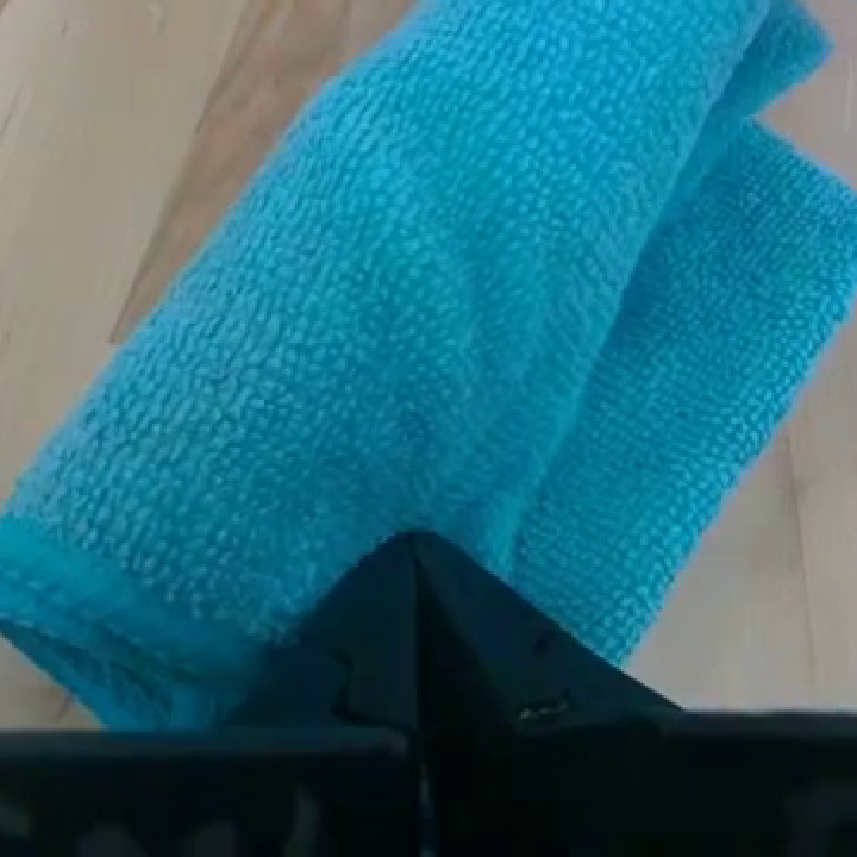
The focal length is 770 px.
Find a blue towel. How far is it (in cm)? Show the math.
Location: (489, 332)
Edges: (240, 201), (689, 548)
Size in pixels = sqrt((689 - 240)**2 + (548 - 201)**2) = 567 px
Real size ~ 8.4 cm
Distance = focal length * real size / size in pixels = 770 * 8.4 / 567 = 11.4 cm
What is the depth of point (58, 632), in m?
0.093
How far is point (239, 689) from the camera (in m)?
0.095
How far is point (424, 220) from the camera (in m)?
0.109
